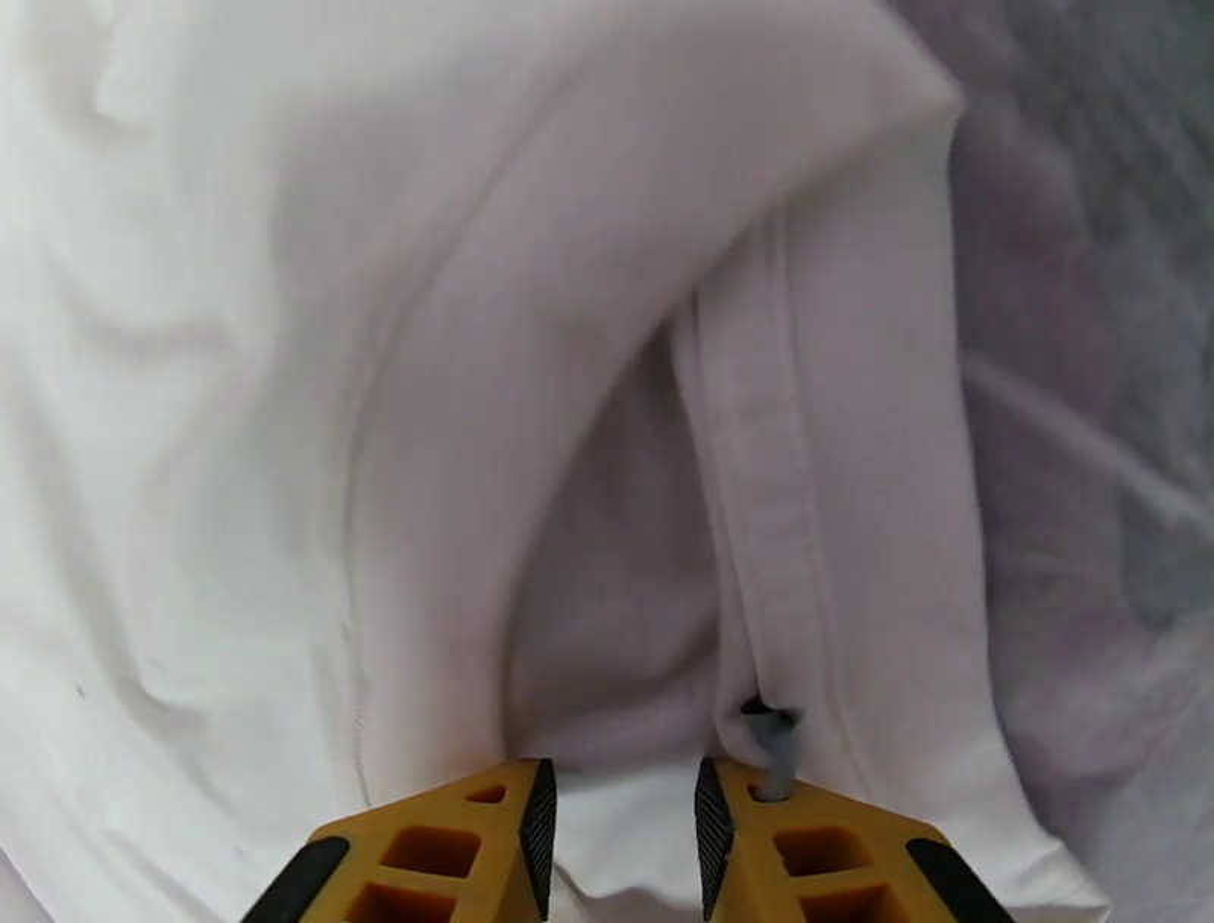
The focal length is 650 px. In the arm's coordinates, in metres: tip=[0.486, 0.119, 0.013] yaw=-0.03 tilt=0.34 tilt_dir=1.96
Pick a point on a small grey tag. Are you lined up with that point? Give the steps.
Small grey tag: pixel (774, 735)
Spot straight below the gripper: (641, 779)
Error right in the picture ≈ 0.019 m
Error up in the picture ≈ 0.011 m
Picture right, in the arm's axes = (cos(yaw), sin(yaw)) = (cos(-0.03), sin(-0.03)) = (1.000, -0.030)
Picture up, in the arm's axes = (-sin(yaw), cos(yaw)) = (0.030, 1.000)
Move = error right · picture right + error up · picture up = 0.019 · (1.000, -0.030) + 0.011 · (0.030, 1.000) = (0.019, 0.010) m
Goal = tip + move = (0.486, 0.119) + (0.019, 0.010) = (0.505, 0.129) m
Length of the move = √(0.019² + 0.010²) = 0.021 m
Lined up (within 0.02 m)? 0.021 ≥ 0.02, so no
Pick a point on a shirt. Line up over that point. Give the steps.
Shirt: pixel (456, 380)
Spot straight below the gripper: (641, 779)
Error right in the picture ≈ -0.024 m
Error up in the picture ≈ 0.060 m
Picture right, in the arm's axes = (cos(yaw), sin(yaw)) = (cos(-0.03), sin(-0.03)) = (1.000, -0.030)
Picture up, in the arm's axes = (-sin(yaw), cos(yaw)) = (0.030, 1.000)
Move = error right · picture right + error up · picture up = -0.024 · (1.000, -0.030) + 0.060 · (0.030, 1.000) = (-0.022, 0.061) m
Goal = tip + move = (0.486, 0.119) + (-0.022, 0.061) = (0.464, 0.180) m
Length of the move = √((-0.022)² + 0.061²) = 0.065 m
Lined up before the move (within 0.02 m)? 0.065 ≥ 0.02, so no
